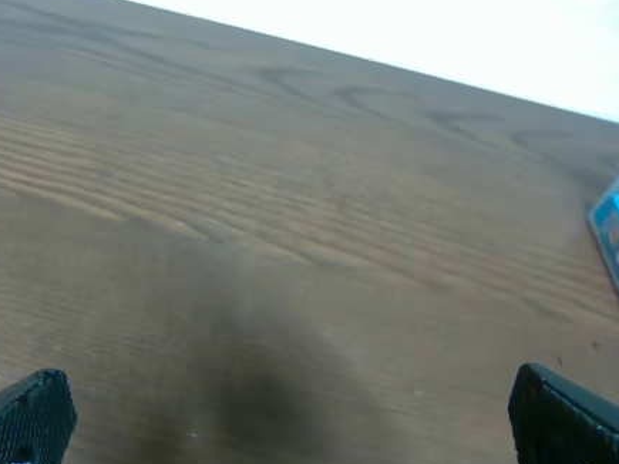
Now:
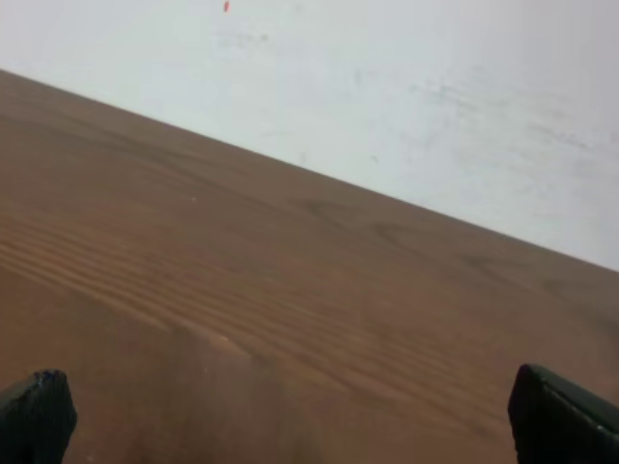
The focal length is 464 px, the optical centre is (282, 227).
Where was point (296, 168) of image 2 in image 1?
[253, 33]
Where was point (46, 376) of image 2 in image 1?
on the gripper
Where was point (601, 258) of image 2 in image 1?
[576, 103]
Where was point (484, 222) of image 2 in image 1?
[456, 76]
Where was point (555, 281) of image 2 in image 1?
[526, 132]
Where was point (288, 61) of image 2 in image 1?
out of view
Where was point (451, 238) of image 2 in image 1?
[420, 96]
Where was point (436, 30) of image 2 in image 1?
out of view
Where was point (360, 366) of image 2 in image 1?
[318, 236]
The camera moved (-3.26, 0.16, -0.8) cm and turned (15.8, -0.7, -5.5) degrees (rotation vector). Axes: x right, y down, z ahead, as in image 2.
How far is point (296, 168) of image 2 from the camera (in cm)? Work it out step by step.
Same point in image 1: (253, 33)
Lens distortion: small
With the camera's turn undone = (253, 33) rotated by (-15.8, 0.7, 5.5) degrees = (272, 169)
Parallax in x = 272 - 296 = -24 px
Pixels from centre = 272 - 282 = -10 px
Depth = (focal length * move right - pixels from centre * move ahead) / parallax = (464 * (-3.26) - (-10) * (-0.8)) / (-24) = (-1512.64 - 8) / (-24) = -1520.64 / (-24) = 63.4 cm
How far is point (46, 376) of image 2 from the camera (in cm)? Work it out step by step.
Same point in image 1: it moves with the camera, so can't triangulate
Depth by eye ~ 8.8 cm
